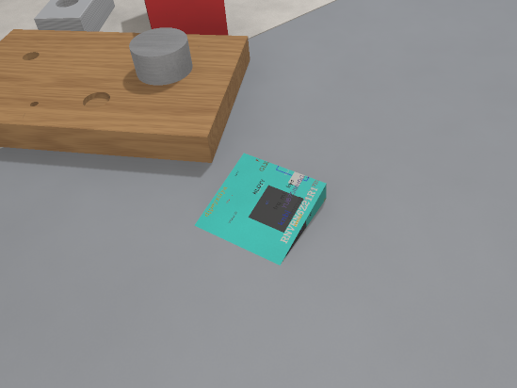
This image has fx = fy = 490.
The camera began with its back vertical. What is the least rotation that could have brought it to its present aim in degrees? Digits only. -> 46
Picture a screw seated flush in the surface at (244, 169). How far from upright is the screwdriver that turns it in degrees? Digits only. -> 13
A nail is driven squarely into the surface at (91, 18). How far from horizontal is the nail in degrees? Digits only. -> 0
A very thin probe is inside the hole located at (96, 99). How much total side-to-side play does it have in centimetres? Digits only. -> 1.7
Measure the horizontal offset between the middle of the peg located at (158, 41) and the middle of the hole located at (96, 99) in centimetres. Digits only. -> 5.1
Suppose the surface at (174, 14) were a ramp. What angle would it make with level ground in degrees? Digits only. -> 90
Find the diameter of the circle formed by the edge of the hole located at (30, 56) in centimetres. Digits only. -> 1.2
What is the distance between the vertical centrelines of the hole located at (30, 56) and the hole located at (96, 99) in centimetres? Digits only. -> 8.9
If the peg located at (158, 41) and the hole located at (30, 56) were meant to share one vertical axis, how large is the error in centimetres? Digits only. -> 10.9
